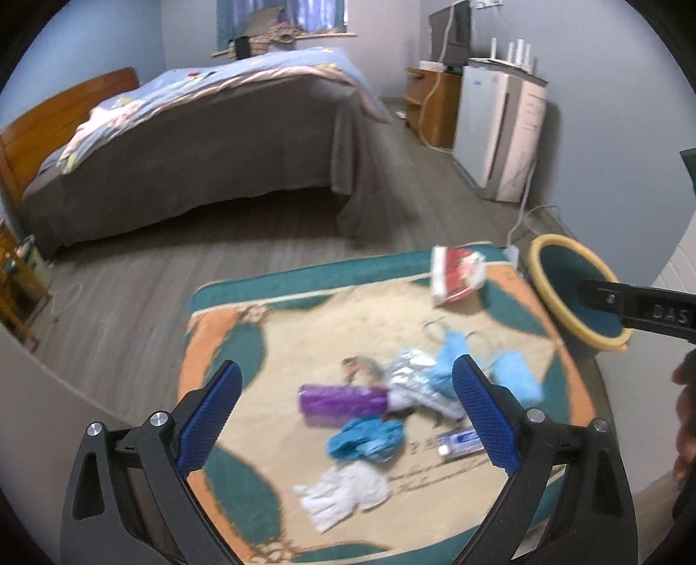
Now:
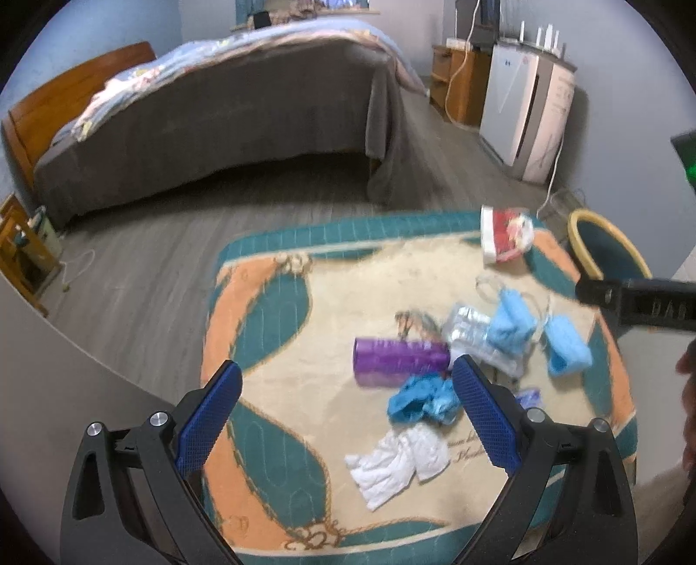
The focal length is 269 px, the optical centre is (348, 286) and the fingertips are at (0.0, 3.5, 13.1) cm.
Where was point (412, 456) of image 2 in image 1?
[353, 488]
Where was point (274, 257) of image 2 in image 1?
[235, 308]
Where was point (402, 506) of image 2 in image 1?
[347, 530]
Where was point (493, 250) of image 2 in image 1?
[442, 292]
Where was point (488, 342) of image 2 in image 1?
[429, 385]
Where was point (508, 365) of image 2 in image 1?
[449, 407]
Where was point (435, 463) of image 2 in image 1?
[375, 494]
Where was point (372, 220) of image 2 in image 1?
[326, 267]
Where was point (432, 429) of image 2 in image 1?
[370, 466]
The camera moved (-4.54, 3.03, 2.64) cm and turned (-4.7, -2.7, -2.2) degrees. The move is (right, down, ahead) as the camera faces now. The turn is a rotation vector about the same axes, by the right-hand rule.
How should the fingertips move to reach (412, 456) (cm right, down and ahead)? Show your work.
In image 1: (353, 488)
Lens distortion: too large to triangulate
Depth by eye ≈ 18.2 cm
Right of the camera ≈ 5.2 cm
Down from the camera ≈ 13.8 cm
Offset = (right, down, depth) − fingertips = (5.2, 13.8, 18.2) − (0.0, 3.5, 13.1) = (5.2, 10.3, 5.1) cm
Between the fingers? no
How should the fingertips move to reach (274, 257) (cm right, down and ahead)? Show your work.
In image 1: (235, 308)
Lens distortion: small
Without the rotation = (235, 308) rotated by (4.7, 2.7, 2.2) degrees = (250, 282)
Shift in y = 282 − 257 = 25 px
Pixels from centre = 282 − 286 = -4 px
Depth = (focal length × move down − pixels from centre × move ahead) ÷ shift = (269 × 3.03 − (-4) × 2.64) ÷ 25 = (815.07 − (-10.56)) ÷ 25 = 825.63 ÷ 25 = 33.0 cm
Right of the camera ≈ -9.4 cm
Down from the camera ≈ -3.7 cm
Offset = (right, down, depth) − fingertips = (-9.4, -3.7, 33.0) − (0.0, 3.5, 13.1) = (-9.4, -7.2, 19.9) cm
Between the fingers? no
